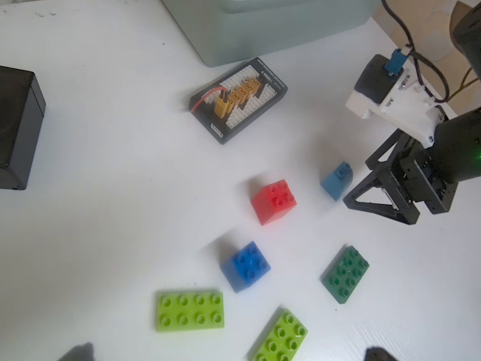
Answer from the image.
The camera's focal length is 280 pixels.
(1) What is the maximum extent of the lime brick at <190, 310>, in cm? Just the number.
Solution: 6.4
